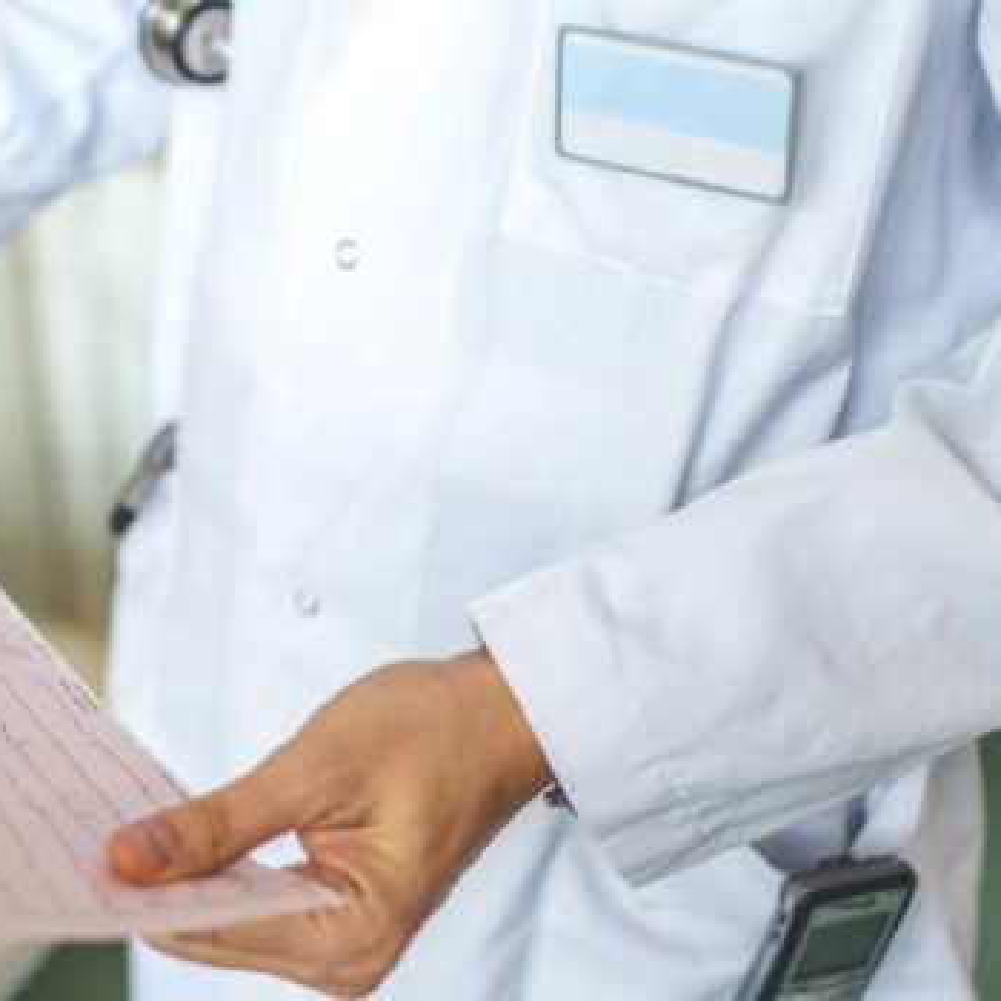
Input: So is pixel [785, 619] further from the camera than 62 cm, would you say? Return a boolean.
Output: True
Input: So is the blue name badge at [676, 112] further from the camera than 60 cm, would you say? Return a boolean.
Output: True
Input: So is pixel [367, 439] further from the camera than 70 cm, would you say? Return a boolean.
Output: True
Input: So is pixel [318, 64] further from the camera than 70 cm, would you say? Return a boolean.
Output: True
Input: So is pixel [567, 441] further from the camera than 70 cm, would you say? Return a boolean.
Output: True
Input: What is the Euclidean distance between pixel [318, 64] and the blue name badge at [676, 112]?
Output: I'd say 6.5 in.
